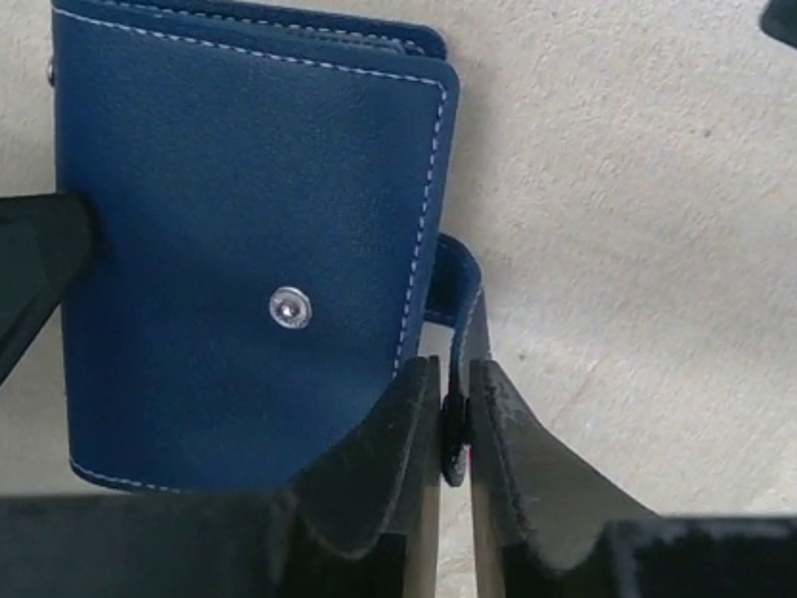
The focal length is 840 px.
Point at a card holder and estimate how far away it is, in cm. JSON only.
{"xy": [257, 119], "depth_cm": 14.8}
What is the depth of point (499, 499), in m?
0.083
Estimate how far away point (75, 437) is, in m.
0.177
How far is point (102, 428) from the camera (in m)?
0.176
